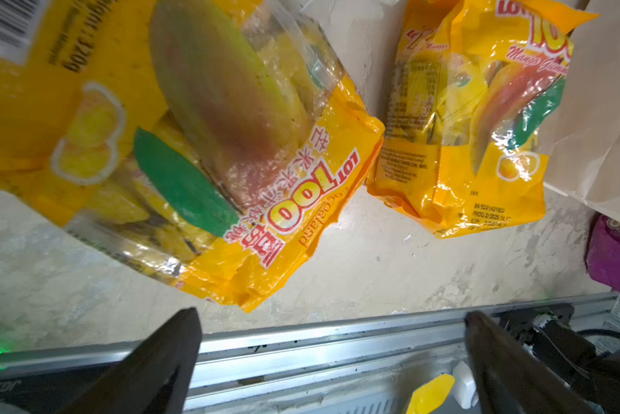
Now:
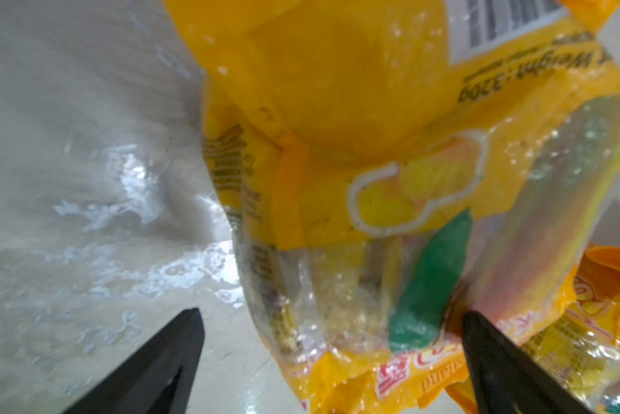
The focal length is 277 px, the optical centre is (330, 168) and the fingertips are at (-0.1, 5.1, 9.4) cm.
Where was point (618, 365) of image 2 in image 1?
[468, 74]
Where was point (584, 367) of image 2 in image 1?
[437, 87]
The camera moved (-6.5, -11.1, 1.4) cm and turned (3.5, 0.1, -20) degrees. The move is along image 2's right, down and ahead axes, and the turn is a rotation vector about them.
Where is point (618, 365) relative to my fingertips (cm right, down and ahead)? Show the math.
Match in image 1: (468, 74)
Lens distortion: small, but non-square pixels can throw off triangulation
Depth by eye ≈ 15.0 cm
Right of the camera ≈ 15.7 cm
Down from the camera ≈ 10.0 cm
From the fingertips = (right, down, depth) - fingertips = (15.7, 10.0, 15.0) - (-0.1, 5.1, 9.4) = (15.8, 4.9, 5.6) cm
Between the fingers? no
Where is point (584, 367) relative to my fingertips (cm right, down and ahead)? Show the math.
Match in image 1: (437, 87)
Lens distortion: small, but non-square pixels can throw off triangulation
Depth by eye ≈ 14.9 cm
Right of the camera ≈ 13.7 cm
Down from the camera ≈ 10.0 cm
From the fingertips = (right, down, depth) - fingertips = (13.7, 10.0, 14.9) - (-0.1, 5.1, 9.4) = (13.8, 4.9, 5.5) cm
Between the fingers? no
